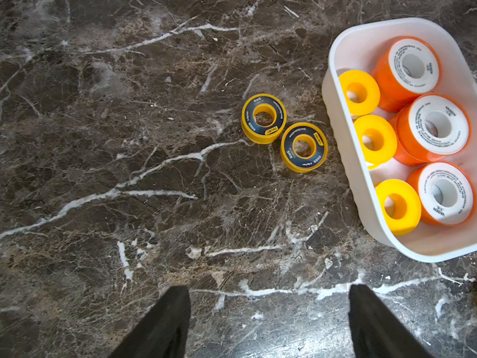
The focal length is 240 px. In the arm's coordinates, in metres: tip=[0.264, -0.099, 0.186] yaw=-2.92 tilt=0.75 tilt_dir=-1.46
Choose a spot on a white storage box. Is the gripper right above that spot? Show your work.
White storage box: at (433, 243)
Going straight down, the gripper lands at: (251, 255)
Gap right in the image ≈ 0.190 m
Gap up in the image ≈ 0.011 m
Image right, in the arm's axes = (cos(yaw), sin(yaw)) = (cos(-2.92), sin(-2.92)) = (-0.976, -0.220)
Image up, in the arm's axes = (-sin(yaw), cos(yaw)) = (0.220, -0.976)
Move = gap right × image right + gap up × image up = 0.190 × (-0.976, -0.220) + 0.011 × (0.220, -0.976) = (-0.183, -0.053) m
Goal = tip + move = (0.264, -0.099) + (-0.183, -0.053) = (0.081, -0.152) m
Length of the move = √((-0.183)² + (-0.053)²) = 0.191 m
Lined up (within 0.02 m)? 0.191 ≥ 0.02, so no
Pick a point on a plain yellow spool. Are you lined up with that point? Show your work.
Plain yellow spool: at (395, 189)
Going straight down, the gripper lands at: (251, 255)
Gap right in the image ≈ 0.161 m
Gap up in the image ≈ 0.066 m
Image right, in the arm's axes = (cos(yaw), sin(yaw)) = (cos(-2.92), sin(-2.92)) = (-0.976, -0.220)
Image up, in the arm's axes = (-sin(yaw), cos(yaw)) = (0.220, -0.976)
Move = gap right × image right + gap up × image up = 0.161 × (-0.976, -0.220) + 0.066 × (0.220, -0.976) = (-0.143, -0.100) m
Goal = tip + move = (0.264, -0.099) + (-0.143, -0.100) = (0.121, -0.199) m
Length of the move = √((-0.143)² + (-0.100)²) = 0.174 m
Lined up (within 0.02 m)? 0.174 ≥ 0.02, so no
